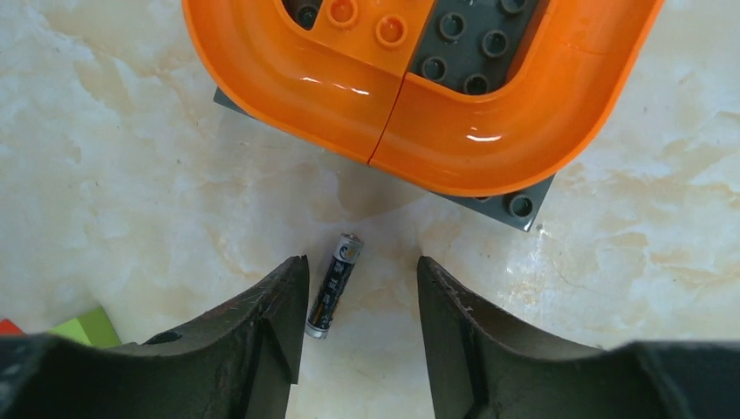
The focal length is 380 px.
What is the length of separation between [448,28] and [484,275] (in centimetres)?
9.3

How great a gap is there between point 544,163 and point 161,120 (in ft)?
0.468

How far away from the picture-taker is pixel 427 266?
0.427 feet

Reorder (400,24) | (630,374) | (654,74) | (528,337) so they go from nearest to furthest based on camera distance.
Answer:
(630,374)
(528,337)
(400,24)
(654,74)

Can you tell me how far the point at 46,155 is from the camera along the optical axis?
152mm

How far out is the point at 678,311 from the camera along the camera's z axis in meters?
0.149

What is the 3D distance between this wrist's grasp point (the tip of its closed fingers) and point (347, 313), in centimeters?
2.2

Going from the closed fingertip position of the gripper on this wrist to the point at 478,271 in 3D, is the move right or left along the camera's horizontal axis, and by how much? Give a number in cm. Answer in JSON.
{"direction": "right", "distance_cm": 4.7}

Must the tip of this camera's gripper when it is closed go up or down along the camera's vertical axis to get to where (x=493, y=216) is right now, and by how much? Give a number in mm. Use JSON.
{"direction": "up", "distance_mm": 19}

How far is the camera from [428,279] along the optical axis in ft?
0.394

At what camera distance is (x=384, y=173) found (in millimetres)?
147

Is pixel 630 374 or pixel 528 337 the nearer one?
pixel 630 374

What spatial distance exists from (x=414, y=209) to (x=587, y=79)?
0.072m

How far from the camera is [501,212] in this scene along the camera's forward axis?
0.139 m

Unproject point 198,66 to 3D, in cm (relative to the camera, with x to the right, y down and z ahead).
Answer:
(-6.7, -5.7, 14.6)

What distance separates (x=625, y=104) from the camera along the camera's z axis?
142 millimetres

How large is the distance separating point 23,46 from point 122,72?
0.132 feet

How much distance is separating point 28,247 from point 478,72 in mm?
193

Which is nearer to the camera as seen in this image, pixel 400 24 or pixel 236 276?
pixel 400 24

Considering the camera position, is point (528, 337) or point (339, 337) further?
point (339, 337)

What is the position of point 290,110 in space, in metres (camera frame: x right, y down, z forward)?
(-0.025, -0.032, 0.118)

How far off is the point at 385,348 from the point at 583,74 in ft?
0.400

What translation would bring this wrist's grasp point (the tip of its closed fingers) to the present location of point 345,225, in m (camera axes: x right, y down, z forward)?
(-0.006, -0.015, 0.001)

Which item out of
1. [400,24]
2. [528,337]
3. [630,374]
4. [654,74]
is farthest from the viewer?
[654,74]

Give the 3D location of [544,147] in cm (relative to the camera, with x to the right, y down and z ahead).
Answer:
(5.5, -2.0, 11.8)

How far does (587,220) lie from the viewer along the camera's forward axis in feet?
0.481

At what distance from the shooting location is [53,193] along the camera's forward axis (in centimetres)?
15.3
